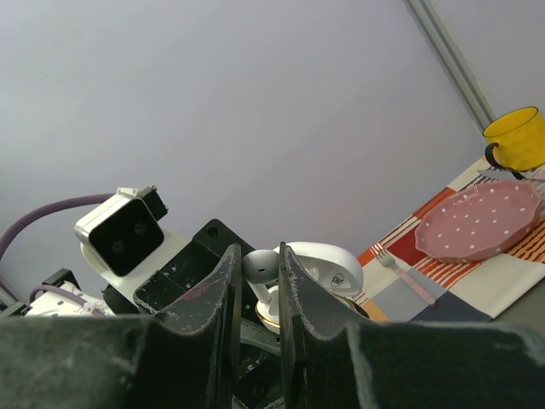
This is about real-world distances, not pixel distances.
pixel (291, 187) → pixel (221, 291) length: 0.618 m.
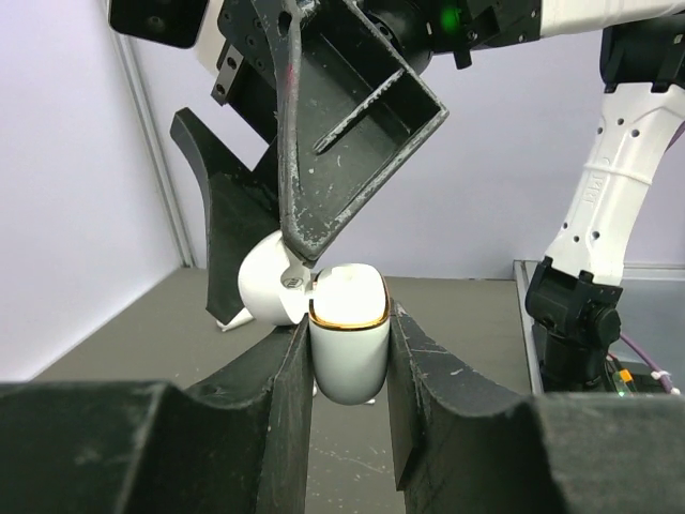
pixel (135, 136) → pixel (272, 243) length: 0.857 m.
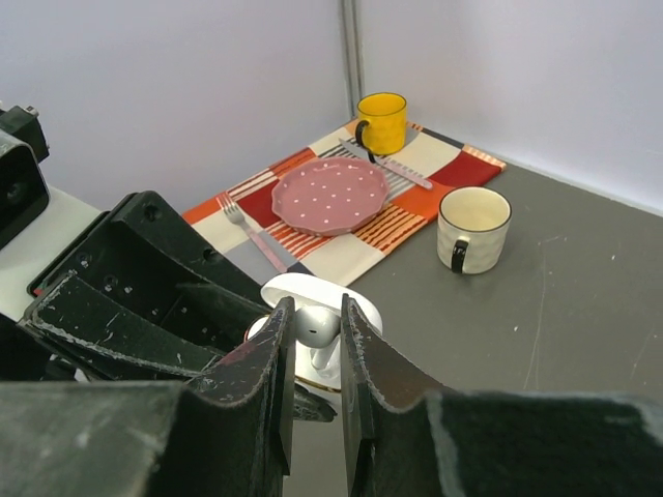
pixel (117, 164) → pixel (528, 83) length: 0.657 m.
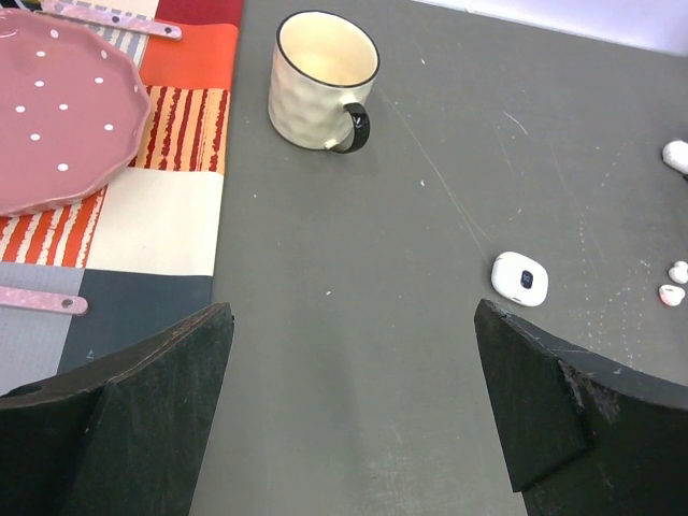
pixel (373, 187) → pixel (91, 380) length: 0.347 m.
